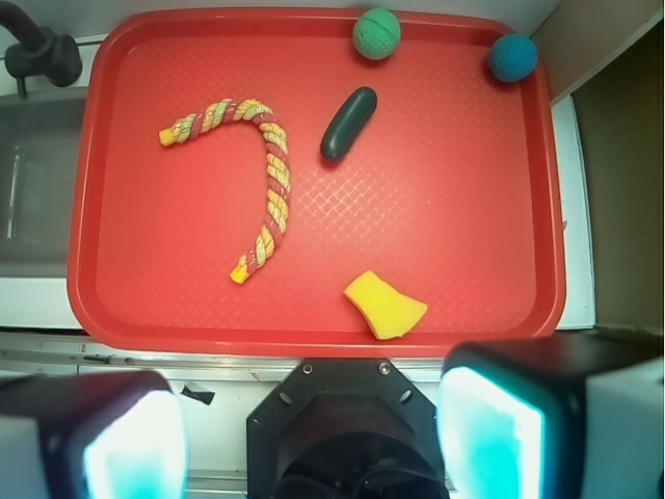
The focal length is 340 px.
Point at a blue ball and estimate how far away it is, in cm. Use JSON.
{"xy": [511, 57], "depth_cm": 28.1}
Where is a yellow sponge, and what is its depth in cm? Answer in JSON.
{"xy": [384, 304], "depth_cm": 25.5}
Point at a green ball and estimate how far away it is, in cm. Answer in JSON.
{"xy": [376, 34], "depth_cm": 27.9}
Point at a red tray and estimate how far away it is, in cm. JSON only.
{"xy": [457, 270], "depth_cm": 28.7}
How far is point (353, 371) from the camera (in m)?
0.259
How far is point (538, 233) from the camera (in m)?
0.289
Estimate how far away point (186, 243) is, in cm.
28.4
